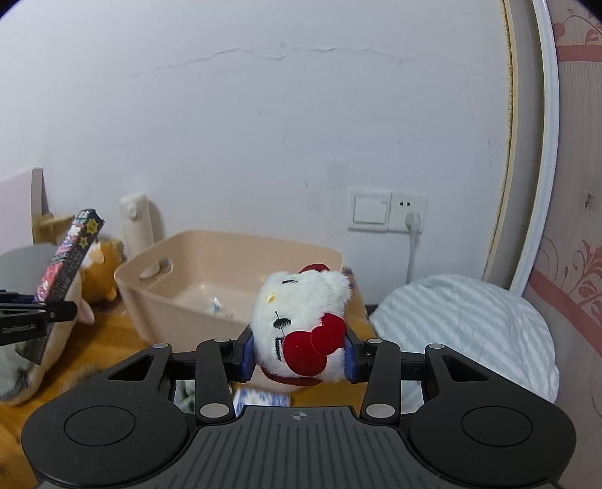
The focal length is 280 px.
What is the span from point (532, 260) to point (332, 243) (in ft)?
1.57

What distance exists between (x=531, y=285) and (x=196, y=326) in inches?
26.81

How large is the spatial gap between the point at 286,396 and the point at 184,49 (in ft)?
2.08

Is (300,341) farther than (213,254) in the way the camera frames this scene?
No

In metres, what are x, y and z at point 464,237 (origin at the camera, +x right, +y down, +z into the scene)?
(0.407, -0.067, 0.608)

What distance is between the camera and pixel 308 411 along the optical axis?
0.190 feet

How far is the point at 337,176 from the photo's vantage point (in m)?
0.55

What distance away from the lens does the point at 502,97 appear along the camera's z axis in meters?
0.45

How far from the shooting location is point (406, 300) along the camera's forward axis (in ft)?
1.63

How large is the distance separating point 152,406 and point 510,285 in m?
0.88

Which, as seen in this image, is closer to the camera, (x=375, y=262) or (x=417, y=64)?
(x=417, y=64)

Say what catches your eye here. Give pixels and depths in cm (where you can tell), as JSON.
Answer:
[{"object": "red bow", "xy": [305, 352], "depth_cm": 10.8}, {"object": "small blue-patterned packet", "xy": [262, 401]}, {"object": "container", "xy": [166, 312], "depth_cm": 29.6}, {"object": "box", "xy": [70, 256]}, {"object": "striped blue pillow", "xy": [470, 331], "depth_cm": 36.6}]

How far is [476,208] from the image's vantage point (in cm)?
57.5

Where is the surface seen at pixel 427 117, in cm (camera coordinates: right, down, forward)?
(26.7, -30.5, 48.6)

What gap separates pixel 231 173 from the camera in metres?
0.54

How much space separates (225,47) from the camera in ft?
1.37

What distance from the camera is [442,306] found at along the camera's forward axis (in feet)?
1.47
